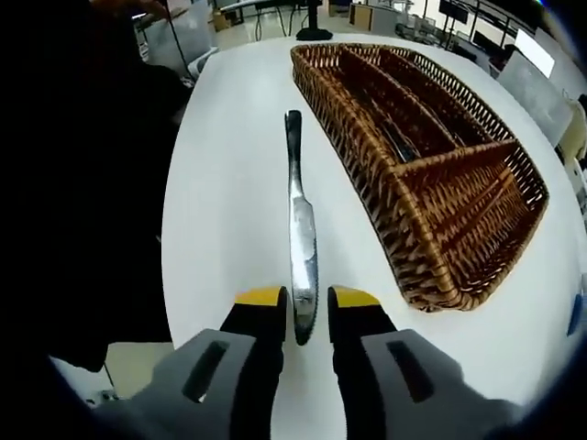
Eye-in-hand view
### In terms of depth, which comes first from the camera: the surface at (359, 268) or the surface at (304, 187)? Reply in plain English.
The closer one is the surface at (359, 268).

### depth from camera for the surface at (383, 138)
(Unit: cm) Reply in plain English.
Its depth is about 18.0 cm.

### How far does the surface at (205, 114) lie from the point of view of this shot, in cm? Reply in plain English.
Maybe 22.5 cm.

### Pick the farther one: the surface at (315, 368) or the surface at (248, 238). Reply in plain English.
The surface at (248, 238) is the more distant one.

